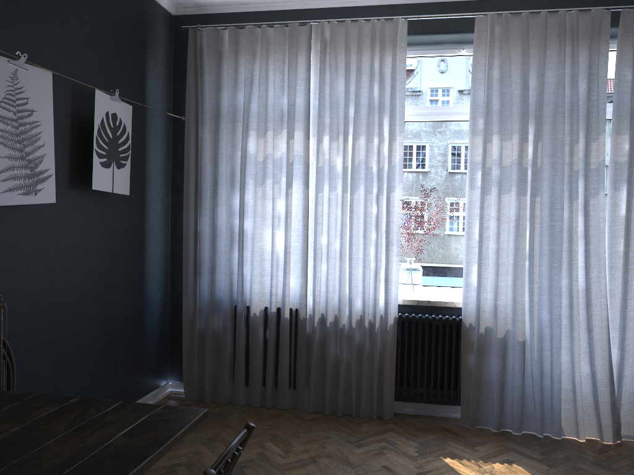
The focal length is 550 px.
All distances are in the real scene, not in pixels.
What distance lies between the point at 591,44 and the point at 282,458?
3.19 metres

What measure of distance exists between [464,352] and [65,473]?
290cm

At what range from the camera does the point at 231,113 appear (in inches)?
157

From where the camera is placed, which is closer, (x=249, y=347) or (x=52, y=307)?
(x=52, y=307)

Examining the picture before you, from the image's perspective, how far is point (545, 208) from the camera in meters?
3.62

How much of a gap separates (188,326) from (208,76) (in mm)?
1857

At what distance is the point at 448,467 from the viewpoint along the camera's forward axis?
311 centimetres

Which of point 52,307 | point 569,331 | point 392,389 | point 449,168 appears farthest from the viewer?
point 449,168

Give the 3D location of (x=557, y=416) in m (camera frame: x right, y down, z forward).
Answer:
(1.57, 1.11, 3.58)

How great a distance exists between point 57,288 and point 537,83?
10.5ft

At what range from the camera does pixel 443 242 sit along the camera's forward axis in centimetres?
413

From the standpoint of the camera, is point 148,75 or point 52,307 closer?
point 52,307

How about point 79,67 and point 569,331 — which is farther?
point 569,331

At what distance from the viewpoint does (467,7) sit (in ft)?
12.6

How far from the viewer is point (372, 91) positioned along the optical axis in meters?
3.76

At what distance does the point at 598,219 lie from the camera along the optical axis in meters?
3.52

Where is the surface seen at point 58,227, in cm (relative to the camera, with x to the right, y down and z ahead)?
(-141, -10, 299)

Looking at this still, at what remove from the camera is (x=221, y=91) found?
4.05m

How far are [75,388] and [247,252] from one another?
147cm

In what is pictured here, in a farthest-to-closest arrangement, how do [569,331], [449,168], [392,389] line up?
[449,168]
[392,389]
[569,331]

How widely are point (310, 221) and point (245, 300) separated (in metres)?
0.77

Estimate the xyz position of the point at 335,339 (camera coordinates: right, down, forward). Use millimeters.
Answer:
(130, 668, 3916)

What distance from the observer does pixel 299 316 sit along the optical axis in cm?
396
